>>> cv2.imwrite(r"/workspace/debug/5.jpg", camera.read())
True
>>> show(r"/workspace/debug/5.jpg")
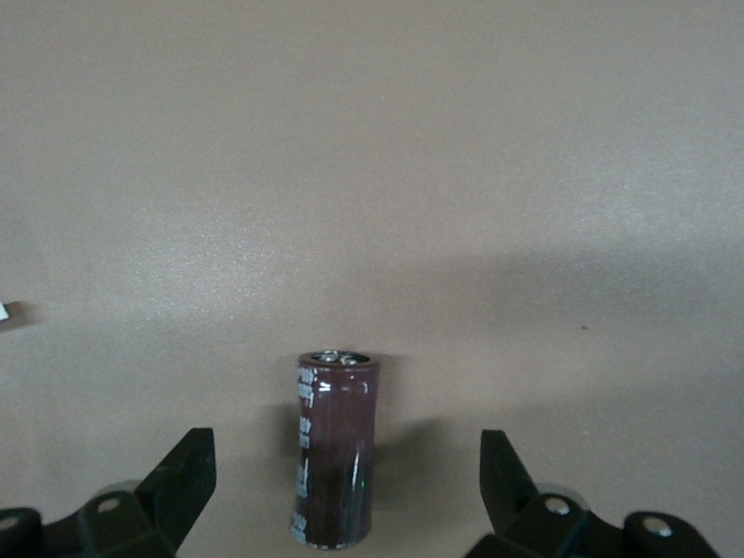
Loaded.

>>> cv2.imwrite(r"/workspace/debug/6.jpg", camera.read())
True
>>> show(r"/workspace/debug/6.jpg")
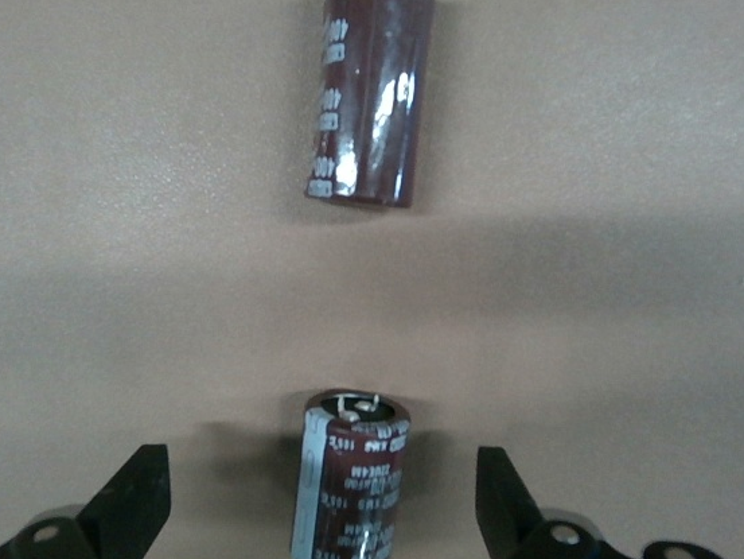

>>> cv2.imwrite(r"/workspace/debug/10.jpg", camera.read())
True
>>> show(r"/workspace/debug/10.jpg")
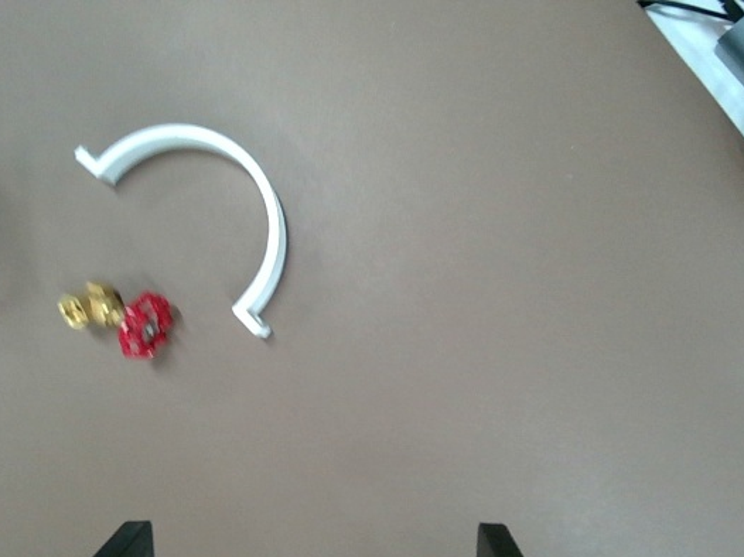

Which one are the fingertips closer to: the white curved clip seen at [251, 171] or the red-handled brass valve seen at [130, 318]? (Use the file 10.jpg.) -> the red-handled brass valve
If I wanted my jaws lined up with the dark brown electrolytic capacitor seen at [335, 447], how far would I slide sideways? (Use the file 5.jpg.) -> left: 0.3 cm
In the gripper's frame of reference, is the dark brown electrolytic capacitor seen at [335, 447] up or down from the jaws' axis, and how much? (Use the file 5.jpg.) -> up: 1.0 cm
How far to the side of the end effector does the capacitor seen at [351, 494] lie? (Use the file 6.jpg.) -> right: 0.9 cm
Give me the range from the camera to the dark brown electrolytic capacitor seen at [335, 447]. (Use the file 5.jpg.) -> 14.7 cm
